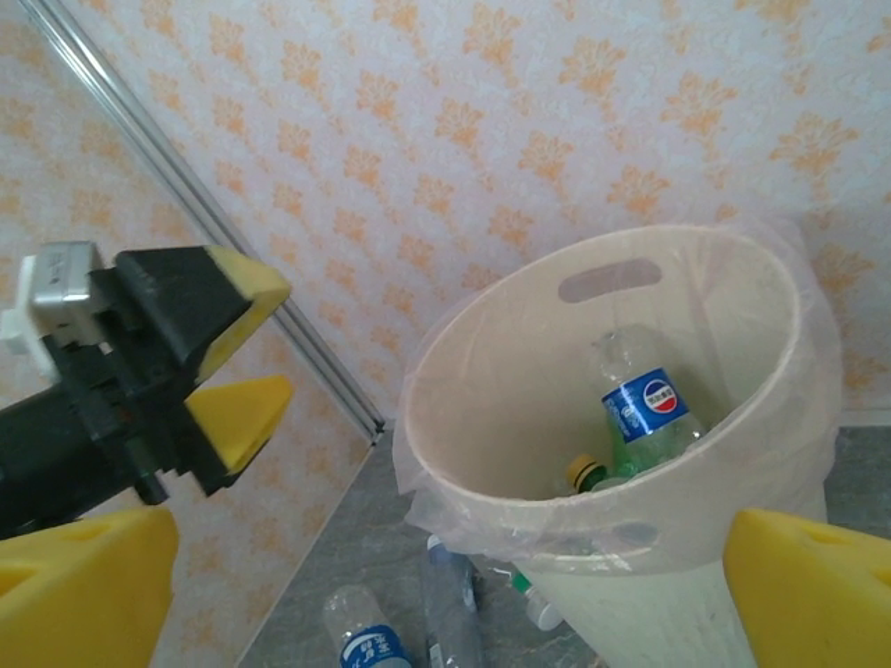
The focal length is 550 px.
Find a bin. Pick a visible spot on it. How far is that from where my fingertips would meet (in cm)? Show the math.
Where the fingertips would meet: pixel (453, 534), depth: about 9.3 cm
Bin: pixel (499, 404), depth: about 48.8 cm
Forward = object depth - fingertip depth = 48.8 - 9.3 = 39.5 cm
Right of the fingertips: about 4.2 cm
Down from the fingertips: about 3.2 cm
Distance = sqrt(forward^2 + right^2 + down^2) = sqrt(39.5^2 + 4.2^2 + 3.2^2) = 39.9 cm
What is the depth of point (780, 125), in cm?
43.3
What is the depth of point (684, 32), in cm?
41.9
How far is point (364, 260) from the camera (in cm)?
74.2
